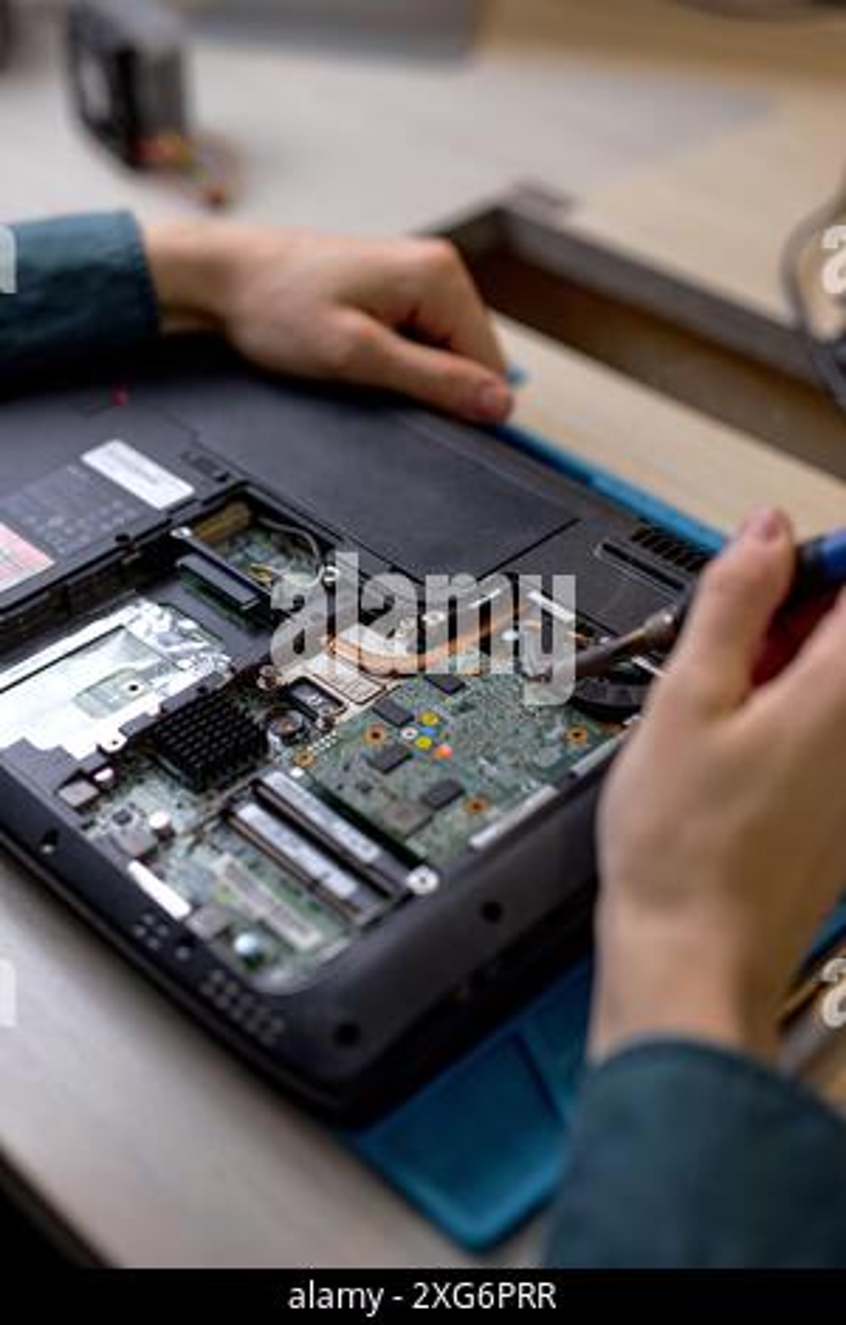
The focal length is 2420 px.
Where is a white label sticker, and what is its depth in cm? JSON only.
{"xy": [139, 475], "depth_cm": 93.8}
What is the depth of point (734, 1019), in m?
0.74
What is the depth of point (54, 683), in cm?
86.4
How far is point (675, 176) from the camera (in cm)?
122.2
